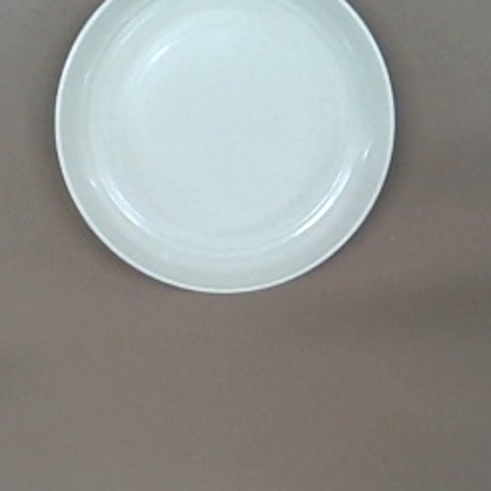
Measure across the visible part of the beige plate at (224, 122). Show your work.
Real size: about 19.8 cm
Edge pixels: (54, 122), (396, 122)
Size in the image = 396 - 54 = 342 px
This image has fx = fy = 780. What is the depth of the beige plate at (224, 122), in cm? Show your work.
Distance from the camera = focal length * real size / size in the image = 780 * 19.8 / 342 = 45.2 cm
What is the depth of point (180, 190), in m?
0.482
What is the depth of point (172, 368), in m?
0.526
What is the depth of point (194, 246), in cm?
48.8
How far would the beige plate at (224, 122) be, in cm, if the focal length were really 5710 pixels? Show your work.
Distance from the camera = focal length * real size / size in the image = 5710 * 19.8 / 342 = 330.6 cm
